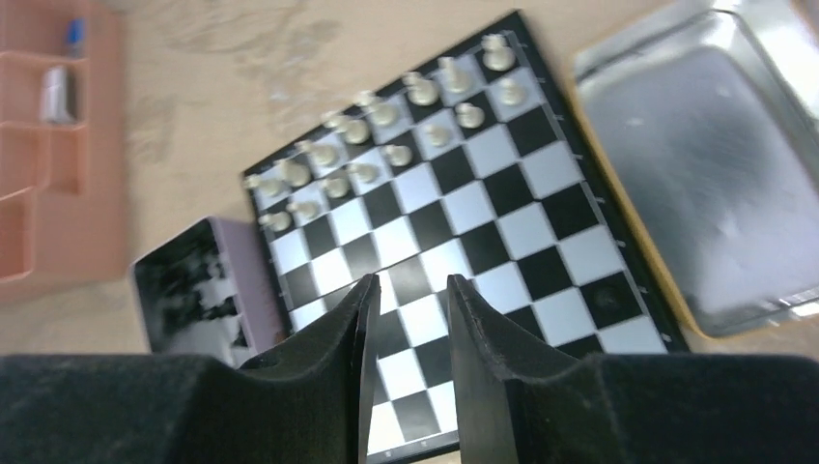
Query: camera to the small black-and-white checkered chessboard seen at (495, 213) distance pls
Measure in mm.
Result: It's roughly 302 mm from the lens.
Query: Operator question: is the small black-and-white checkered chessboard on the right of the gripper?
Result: Yes
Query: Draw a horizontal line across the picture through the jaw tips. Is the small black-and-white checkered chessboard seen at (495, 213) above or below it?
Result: The small black-and-white checkered chessboard seen at (495, 213) appears above the jaw tips in the picture.
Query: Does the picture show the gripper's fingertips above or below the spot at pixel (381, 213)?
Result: In the picture, the gripper's fingertips are below the spot at pixel (381, 213).
